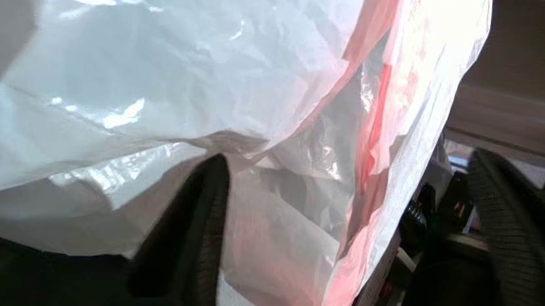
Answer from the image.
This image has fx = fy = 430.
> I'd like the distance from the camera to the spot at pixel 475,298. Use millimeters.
380 millimeters
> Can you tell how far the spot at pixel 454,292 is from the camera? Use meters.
0.393 meters
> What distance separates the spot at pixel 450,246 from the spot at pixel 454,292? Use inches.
2.0 inches
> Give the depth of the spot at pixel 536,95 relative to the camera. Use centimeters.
106.9 centimeters
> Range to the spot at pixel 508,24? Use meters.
1.150 meters
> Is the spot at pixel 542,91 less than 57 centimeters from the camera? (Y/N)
N
